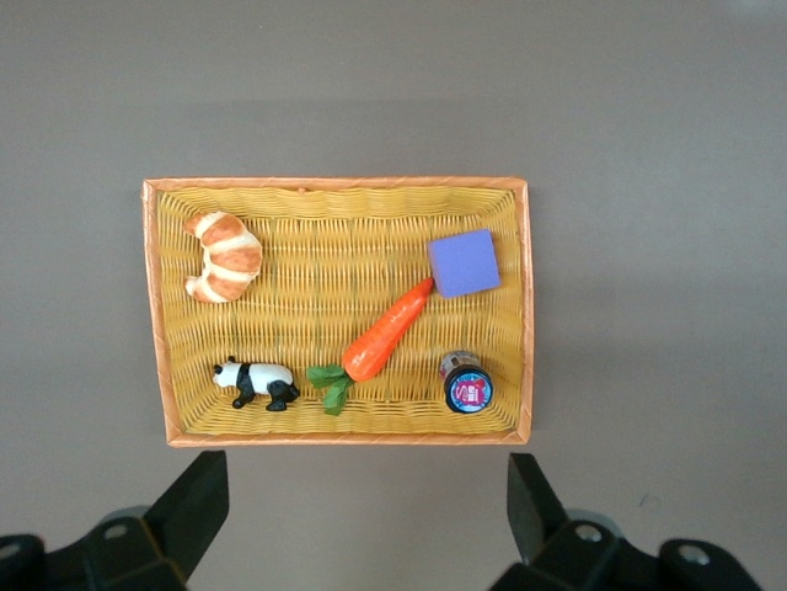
Setting something down next to the croissant toy but not between the croissant toy and the orange toy carrot, which side of the croissant toy should it go, left or right? -> left
Knock the orange toy carrot into the croissant toy: which way does the croissant toy go on camera, right or left? -> left
